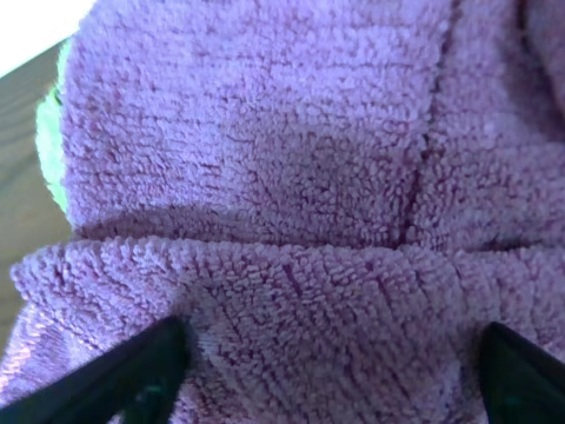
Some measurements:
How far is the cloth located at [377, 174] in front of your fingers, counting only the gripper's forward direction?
1.3 cm

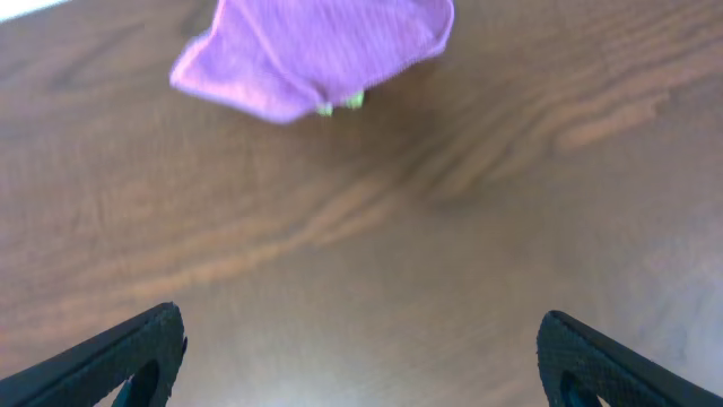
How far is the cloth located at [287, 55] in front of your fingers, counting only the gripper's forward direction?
22.9 cm

